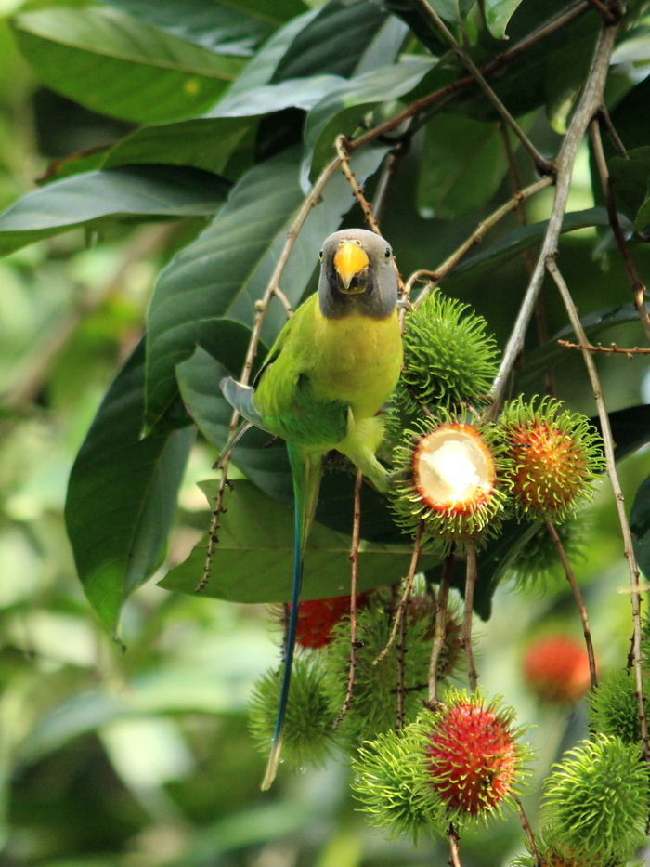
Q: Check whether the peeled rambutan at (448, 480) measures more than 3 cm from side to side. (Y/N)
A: Y
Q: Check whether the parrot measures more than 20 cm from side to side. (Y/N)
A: N
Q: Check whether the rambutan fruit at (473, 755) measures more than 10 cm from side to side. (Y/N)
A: N
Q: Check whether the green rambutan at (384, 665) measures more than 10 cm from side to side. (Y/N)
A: N
